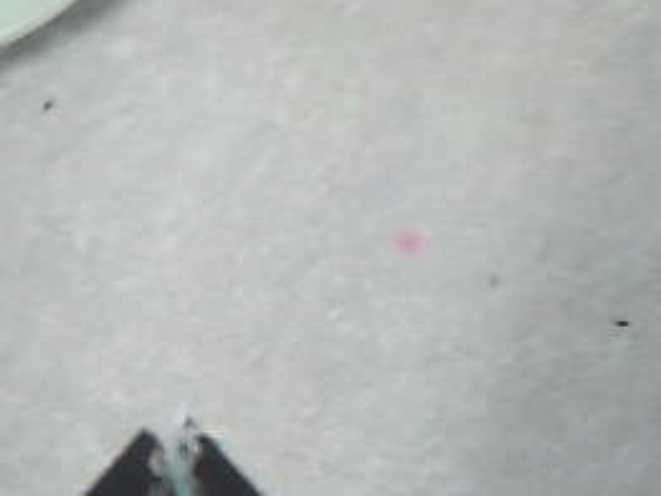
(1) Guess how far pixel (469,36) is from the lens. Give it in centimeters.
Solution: 51.7 cm.
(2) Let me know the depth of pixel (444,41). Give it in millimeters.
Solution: 514 mm.
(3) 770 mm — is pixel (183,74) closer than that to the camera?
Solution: Yes.
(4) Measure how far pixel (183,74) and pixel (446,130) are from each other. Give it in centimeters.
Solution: 11.5 cm.
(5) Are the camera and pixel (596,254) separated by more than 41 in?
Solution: No.
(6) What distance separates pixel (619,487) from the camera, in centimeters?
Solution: 45.4 cm.
